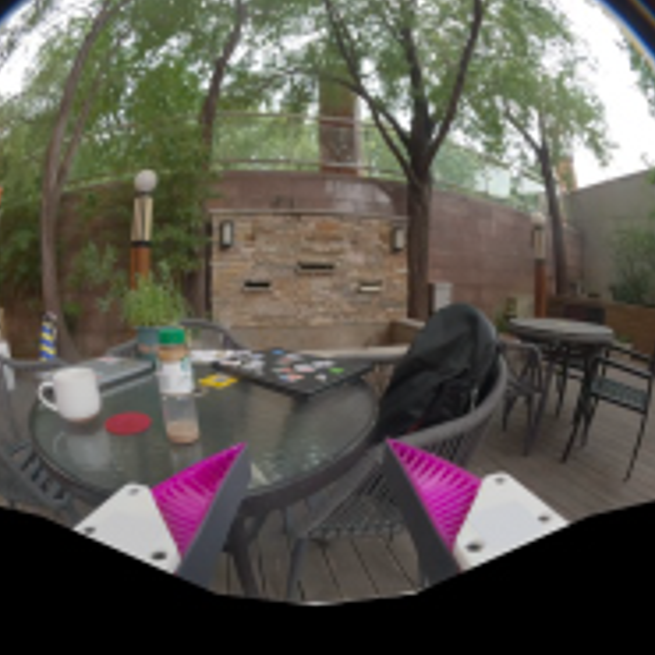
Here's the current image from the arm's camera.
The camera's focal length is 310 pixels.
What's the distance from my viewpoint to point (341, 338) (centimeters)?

about 394 centimeters

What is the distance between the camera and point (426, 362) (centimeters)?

about 76 centimeters

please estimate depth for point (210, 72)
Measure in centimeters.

about 254 centimeters

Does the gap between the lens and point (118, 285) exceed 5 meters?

no

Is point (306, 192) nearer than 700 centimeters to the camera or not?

yes

